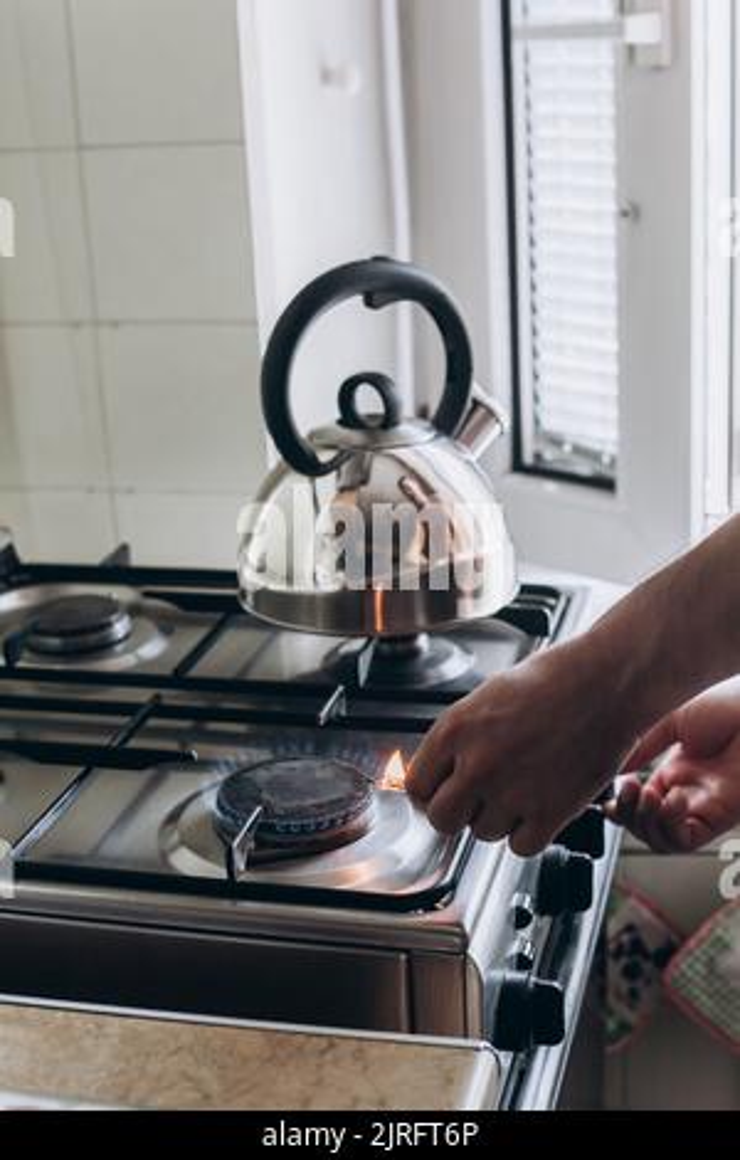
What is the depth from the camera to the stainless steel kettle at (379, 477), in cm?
128.8
